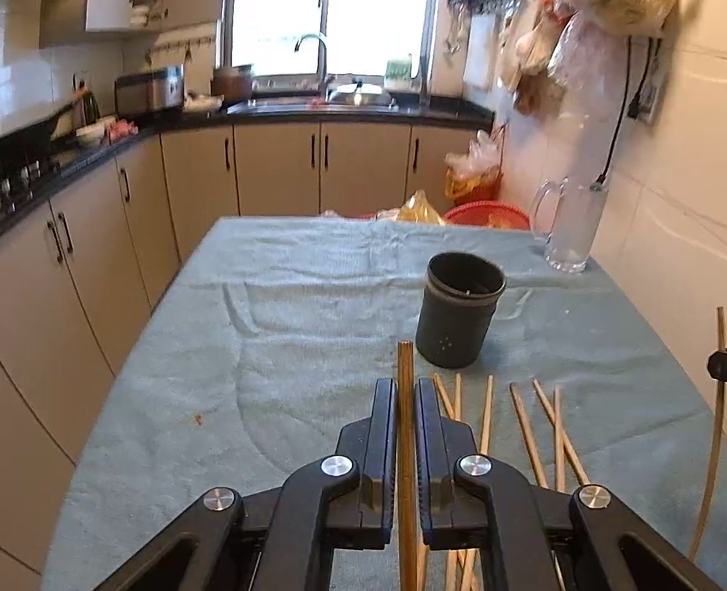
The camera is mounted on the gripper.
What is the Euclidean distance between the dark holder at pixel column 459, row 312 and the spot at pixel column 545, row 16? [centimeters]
About 93.3 centimetres.

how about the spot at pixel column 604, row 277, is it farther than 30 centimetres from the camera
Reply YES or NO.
YES.

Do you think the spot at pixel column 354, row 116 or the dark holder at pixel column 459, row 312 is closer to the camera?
The dark holder at pixel column 459, row 312.

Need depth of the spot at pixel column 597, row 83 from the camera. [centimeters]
About 62.0 centimetres.

